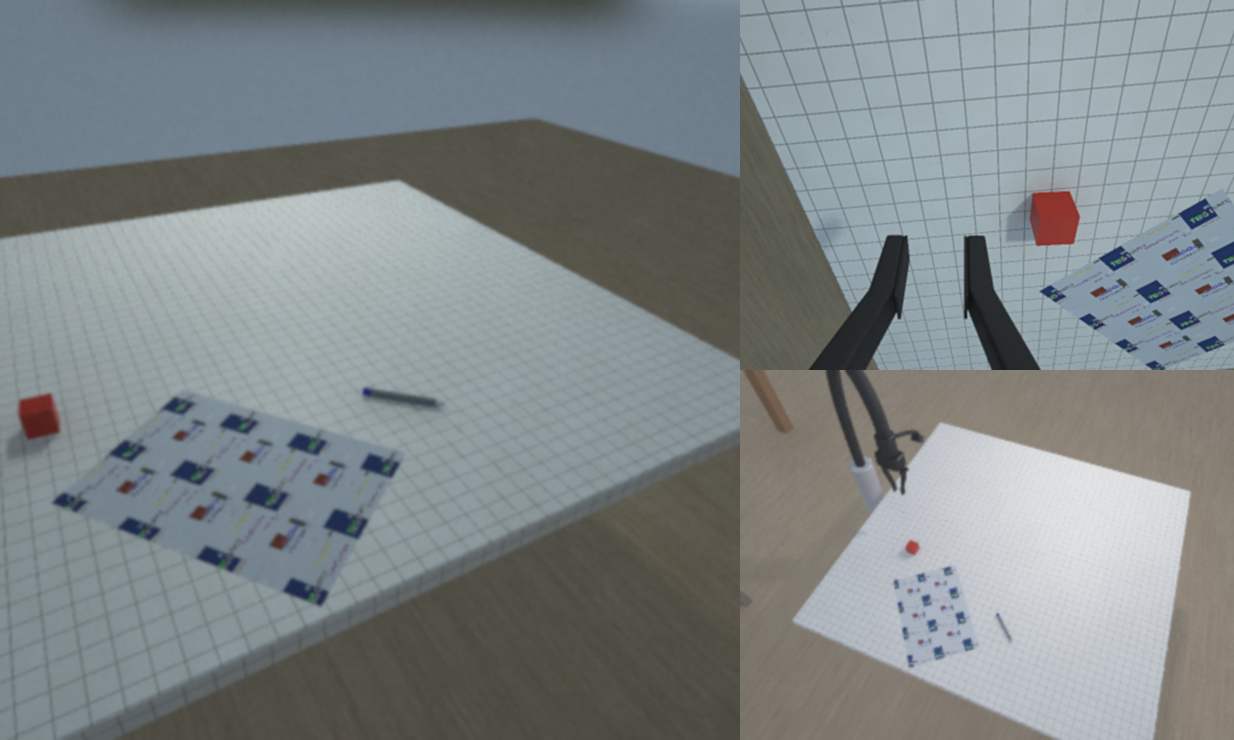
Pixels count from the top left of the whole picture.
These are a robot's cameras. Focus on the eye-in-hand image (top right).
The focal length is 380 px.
* **proximity winner the cube located at 1054,218 vs the surface at 1120,30:** The surface at 1120,30
* **foreground pick, the surface at 1080,27 vs the surface at 810,212:** The surface at 1080,27
* **the cube located at 1054,218 → the surface at 952,52 length:** 6.0 inches
* **farther object (the surface at 1221,163 | the surface at 952,52):** The surface at 1221,163
* **real distance the surface at 917,110 to the surface at 777,42:** 4.0 inches
